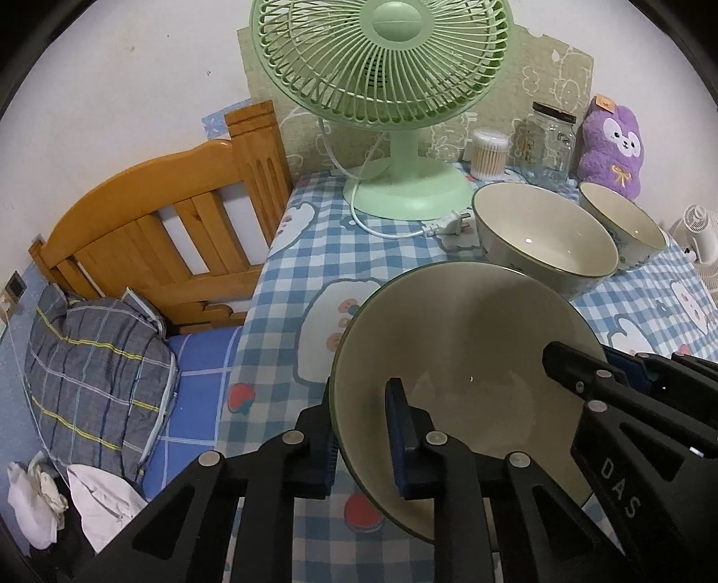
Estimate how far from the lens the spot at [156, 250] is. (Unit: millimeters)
approximately 481mm
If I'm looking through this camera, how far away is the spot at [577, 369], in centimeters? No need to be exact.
approximately 9cm
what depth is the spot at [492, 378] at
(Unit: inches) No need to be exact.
approximately 6in
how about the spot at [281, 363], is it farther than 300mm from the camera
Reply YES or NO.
NO
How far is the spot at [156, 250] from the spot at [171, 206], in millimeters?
approximately 132mm
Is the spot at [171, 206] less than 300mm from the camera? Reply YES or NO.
NO
